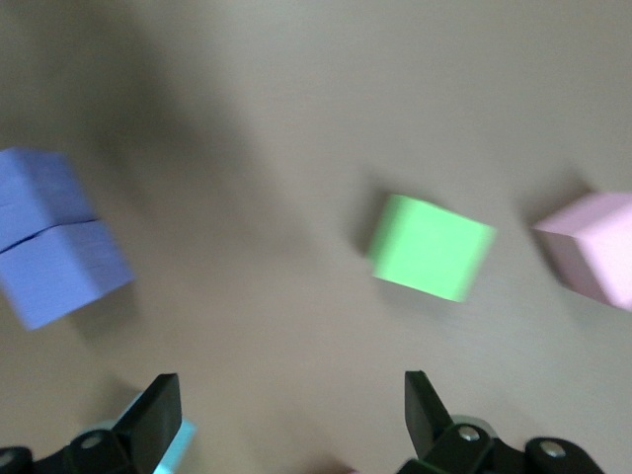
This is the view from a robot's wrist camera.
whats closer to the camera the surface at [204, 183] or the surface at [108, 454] surface at [108, 454]
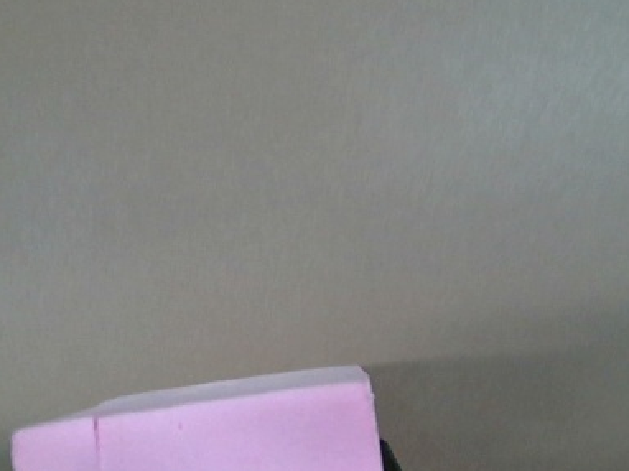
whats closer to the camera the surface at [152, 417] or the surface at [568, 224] surface at [152, 417]
